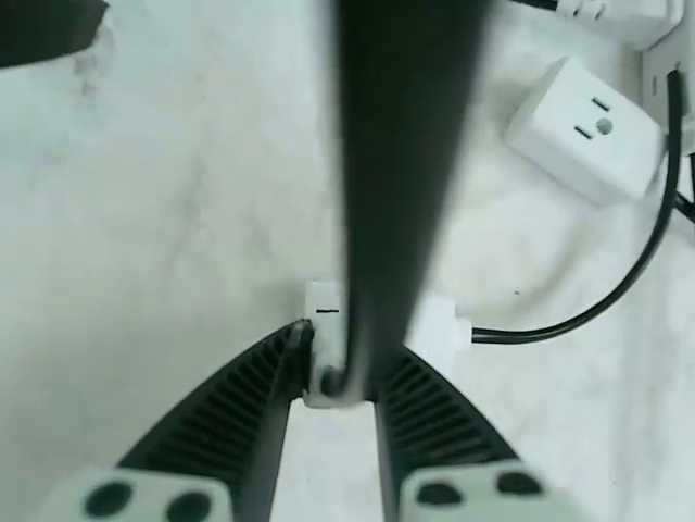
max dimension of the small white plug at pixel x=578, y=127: 4.8 cm.
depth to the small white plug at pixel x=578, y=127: 16.1 cm.
